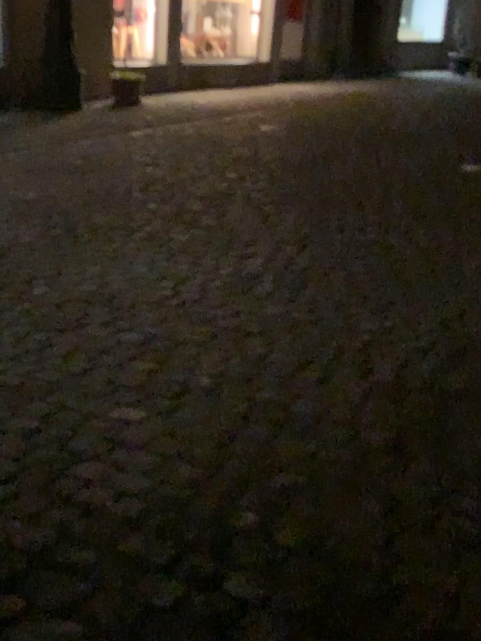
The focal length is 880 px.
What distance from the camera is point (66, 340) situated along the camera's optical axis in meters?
3.82

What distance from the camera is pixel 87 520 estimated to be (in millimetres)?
2469

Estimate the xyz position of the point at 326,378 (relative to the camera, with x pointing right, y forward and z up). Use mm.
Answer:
(333, 3435, -224)

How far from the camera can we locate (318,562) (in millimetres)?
2271

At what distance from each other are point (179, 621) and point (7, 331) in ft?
7.16

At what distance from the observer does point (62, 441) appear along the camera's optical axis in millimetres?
2940

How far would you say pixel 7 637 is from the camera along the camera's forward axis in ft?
6.52

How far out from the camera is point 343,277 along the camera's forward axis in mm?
4724

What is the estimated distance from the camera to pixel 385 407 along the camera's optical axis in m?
3.17

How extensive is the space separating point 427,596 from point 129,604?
0.71m

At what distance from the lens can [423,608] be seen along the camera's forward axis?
209cm

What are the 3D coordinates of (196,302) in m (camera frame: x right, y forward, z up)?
(-0.22, 4.30, 0.09)

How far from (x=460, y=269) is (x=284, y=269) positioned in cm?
95

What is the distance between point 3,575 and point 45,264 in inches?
115

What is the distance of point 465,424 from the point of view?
303 cm

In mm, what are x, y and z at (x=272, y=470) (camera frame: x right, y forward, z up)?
(99, 2764, -470)
